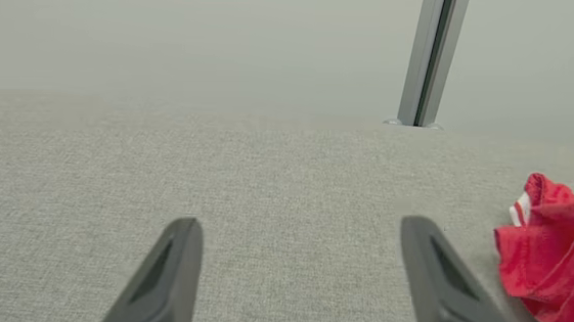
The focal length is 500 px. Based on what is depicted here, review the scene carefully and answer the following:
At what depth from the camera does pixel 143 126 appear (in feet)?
1.436

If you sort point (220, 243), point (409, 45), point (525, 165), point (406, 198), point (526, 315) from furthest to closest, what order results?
point (409, 45)
point (525, 165)
point (406, 198)
point (220, 243)
point (526, 315)

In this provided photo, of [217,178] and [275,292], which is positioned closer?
[275,292]

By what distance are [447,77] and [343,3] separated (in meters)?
0.206

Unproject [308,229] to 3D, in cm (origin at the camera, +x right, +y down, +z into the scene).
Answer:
(1.3, 4.2, 30.8)

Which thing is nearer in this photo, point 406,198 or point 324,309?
point 324,309

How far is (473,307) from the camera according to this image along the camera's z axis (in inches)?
3.01

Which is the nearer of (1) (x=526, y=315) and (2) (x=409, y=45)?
(1) (x=526, y=315)

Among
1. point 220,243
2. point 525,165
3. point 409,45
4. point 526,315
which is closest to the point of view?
point 526,315

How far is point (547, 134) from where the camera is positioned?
0.836m

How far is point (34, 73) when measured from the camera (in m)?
0.853

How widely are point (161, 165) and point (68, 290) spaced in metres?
0.134

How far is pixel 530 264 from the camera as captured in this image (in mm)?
256

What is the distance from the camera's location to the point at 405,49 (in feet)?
2.618

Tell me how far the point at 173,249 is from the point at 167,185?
0.838 feet

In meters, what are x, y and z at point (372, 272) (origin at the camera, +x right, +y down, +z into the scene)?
(0.048, 0.062, 0.276)

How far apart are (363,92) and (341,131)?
38.9 cm

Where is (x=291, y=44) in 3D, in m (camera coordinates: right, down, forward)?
(0.007, -0.182, 0.806)

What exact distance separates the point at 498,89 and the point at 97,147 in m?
0.656

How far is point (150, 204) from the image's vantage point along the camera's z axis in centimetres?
32.0

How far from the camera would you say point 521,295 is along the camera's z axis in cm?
24.6

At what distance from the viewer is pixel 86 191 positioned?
0.330m

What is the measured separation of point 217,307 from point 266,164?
0.153 metres
